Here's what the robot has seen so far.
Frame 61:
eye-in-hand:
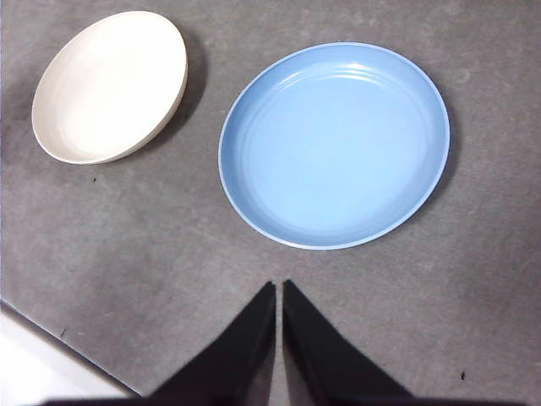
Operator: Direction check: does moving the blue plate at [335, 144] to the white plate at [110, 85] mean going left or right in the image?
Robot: left
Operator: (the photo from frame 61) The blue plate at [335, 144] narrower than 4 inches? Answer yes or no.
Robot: no
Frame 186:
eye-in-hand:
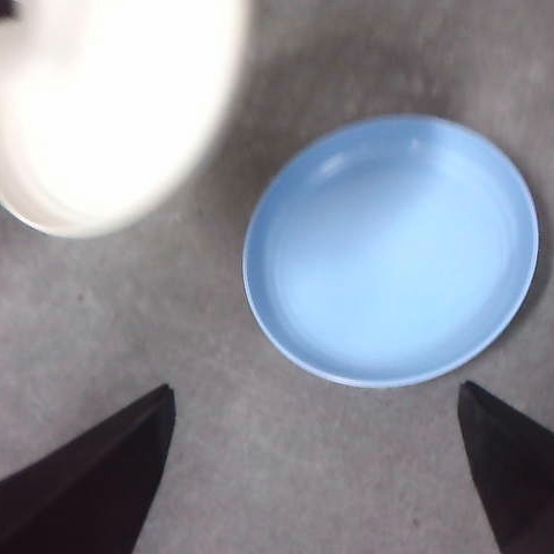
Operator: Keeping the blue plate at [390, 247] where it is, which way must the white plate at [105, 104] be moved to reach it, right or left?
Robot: right
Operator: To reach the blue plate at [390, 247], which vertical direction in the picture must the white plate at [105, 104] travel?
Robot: down
